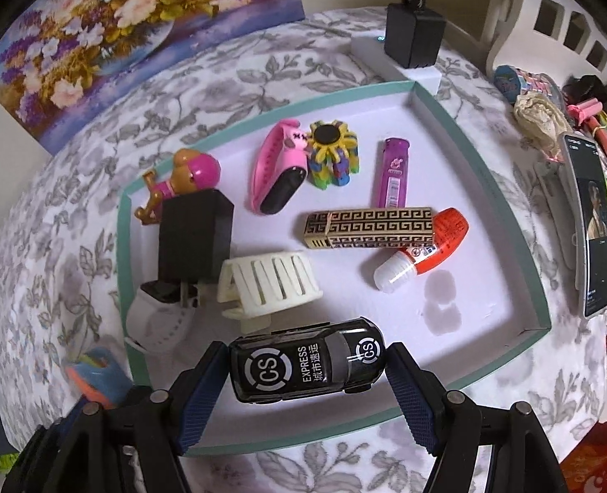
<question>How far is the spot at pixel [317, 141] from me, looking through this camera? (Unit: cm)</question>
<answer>15.7 centimeters</answer>
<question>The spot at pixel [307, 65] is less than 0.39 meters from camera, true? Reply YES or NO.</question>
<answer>YES</answer>
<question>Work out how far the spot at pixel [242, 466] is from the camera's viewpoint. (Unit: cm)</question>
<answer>13.5 centimeters</answer>
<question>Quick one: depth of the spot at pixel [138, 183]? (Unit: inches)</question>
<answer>7.9 inches</answer>
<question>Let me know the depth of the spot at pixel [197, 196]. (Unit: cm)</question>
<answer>13.9 centimeters</answer>
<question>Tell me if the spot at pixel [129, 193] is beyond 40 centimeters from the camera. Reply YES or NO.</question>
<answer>NO</answer>
